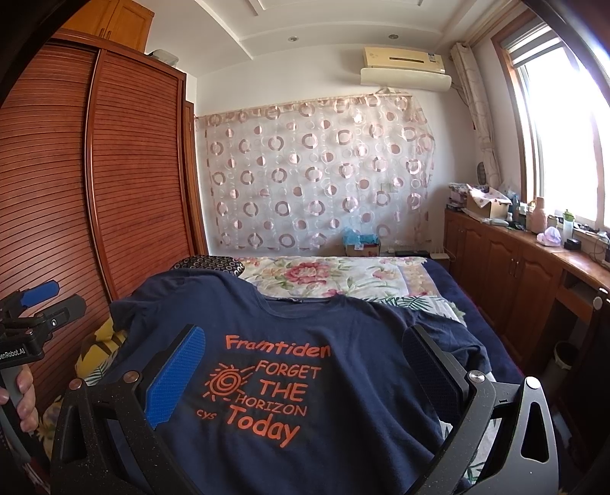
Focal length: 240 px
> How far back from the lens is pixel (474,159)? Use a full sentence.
The depth of pixel (474,159) is 165.5 centimeters.
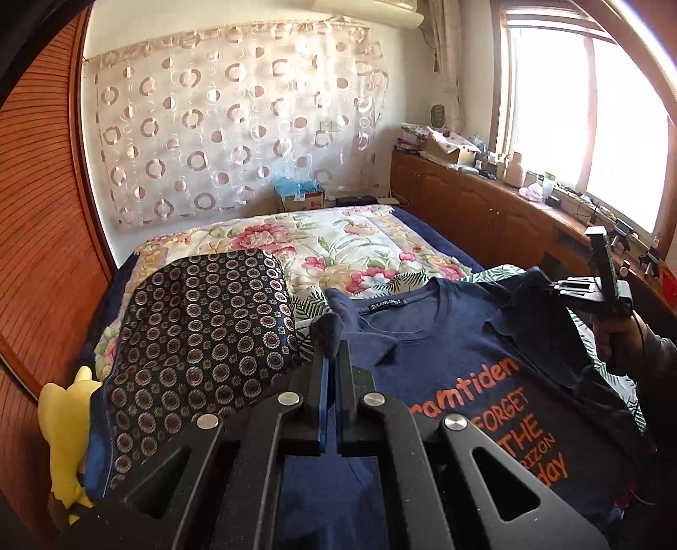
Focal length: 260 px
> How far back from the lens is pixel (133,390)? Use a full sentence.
The depth of pixel (133,390) is 14.9 centimeters.
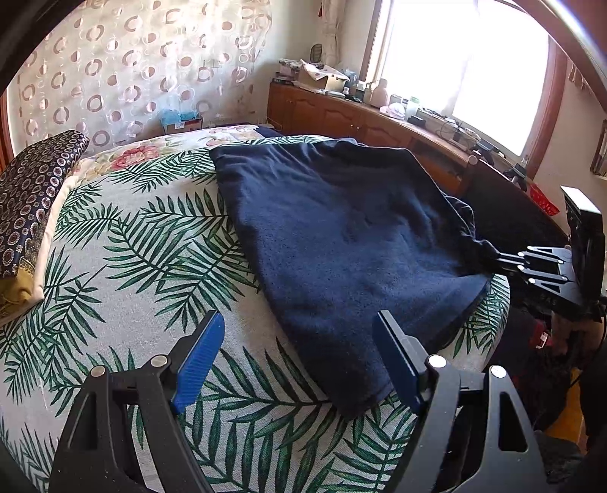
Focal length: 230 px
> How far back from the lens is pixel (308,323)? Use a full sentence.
The depth of pixel (308,323) is 14.6 centimeters.
